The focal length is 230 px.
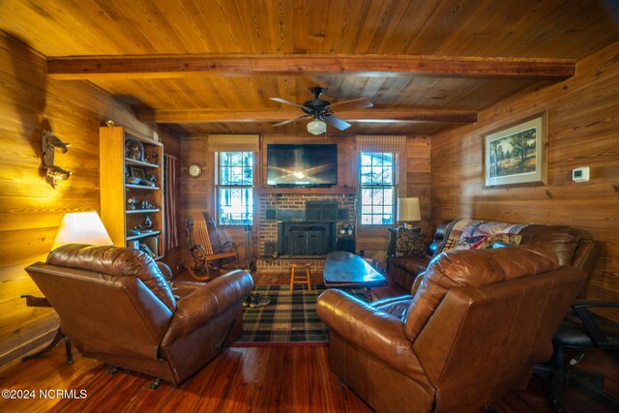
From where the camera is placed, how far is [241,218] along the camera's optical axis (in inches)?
179

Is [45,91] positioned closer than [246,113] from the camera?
Yes

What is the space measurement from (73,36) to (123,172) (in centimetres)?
128

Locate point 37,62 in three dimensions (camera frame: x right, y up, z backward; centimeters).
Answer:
(-236, 125, -201)

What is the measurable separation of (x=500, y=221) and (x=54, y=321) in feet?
16.4

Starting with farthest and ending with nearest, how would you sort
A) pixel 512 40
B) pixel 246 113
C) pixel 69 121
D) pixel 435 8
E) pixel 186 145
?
pixel 186 145 → pixel 246 113 → pixel 69 121 → pixel 512 40 → pixel 435 8

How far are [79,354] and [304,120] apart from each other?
3589 millimetres

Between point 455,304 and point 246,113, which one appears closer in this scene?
point 455,304

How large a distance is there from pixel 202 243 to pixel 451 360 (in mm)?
3734

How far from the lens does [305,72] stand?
2035 millimetres

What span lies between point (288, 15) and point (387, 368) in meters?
2.25

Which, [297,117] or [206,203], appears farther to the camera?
[206,203]

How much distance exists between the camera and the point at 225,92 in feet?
9.03

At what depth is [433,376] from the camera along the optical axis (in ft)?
3.33

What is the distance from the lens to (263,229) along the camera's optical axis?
4.41 m

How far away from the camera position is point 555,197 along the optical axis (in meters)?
2.34

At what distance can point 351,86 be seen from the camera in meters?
2.57

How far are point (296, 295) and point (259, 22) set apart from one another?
2.81 meters

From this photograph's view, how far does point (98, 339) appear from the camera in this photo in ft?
4.88

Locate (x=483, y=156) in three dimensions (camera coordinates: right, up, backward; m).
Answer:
(2.43, 0.70, -3.25)

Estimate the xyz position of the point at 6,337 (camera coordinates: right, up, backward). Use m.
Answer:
(-2.36, -1.02, -1.80)

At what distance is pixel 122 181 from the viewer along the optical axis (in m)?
2.62

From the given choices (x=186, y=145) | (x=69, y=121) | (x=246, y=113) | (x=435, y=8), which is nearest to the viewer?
(x=435, y=8)
